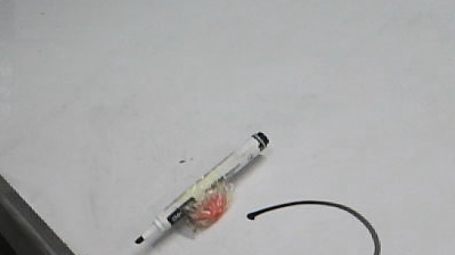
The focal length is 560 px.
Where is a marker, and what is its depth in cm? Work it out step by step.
Pixel: (235, 162)
Endpoints: (137, 243), (265, 136)
Size in the image = √((265 - 137)² + (243 - 136)²) = 167 px
Physical size ≈ 13.6 cm
Distance = focal length · physical size / size in the image = 560 · 13.6 / 167 = 45.6 cm
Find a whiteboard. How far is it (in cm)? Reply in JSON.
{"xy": [378, 41], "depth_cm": 50.0}
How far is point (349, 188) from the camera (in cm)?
41.5
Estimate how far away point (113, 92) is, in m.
0.622
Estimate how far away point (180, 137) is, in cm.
53.0
